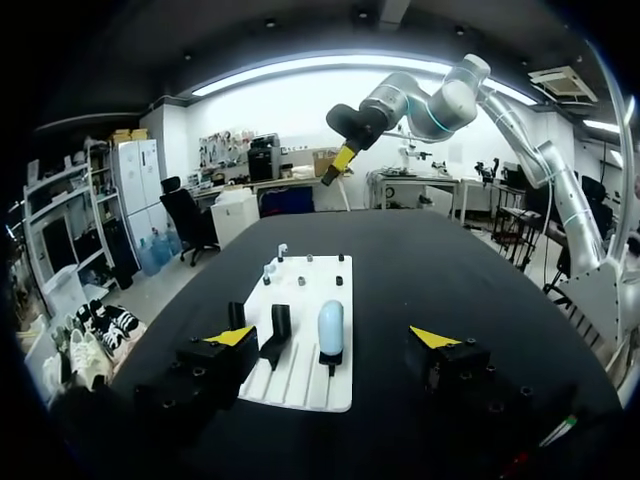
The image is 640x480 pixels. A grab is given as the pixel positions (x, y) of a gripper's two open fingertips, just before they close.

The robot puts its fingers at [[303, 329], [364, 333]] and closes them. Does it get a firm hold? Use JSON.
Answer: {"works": true}

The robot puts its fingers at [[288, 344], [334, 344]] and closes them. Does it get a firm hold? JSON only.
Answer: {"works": false, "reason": "finger_hits_object"}

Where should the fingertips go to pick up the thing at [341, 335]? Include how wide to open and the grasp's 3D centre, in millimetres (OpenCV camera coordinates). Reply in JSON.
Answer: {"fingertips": [[308, 338], [354, 340]], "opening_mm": 44, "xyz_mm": [-3, 84, 190]}

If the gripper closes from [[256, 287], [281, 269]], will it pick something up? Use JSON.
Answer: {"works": true}

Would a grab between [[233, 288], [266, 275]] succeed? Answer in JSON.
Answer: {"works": false, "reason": "slips"}

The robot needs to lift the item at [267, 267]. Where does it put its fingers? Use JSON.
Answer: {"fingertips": [[254, 285], [287, 272]]}

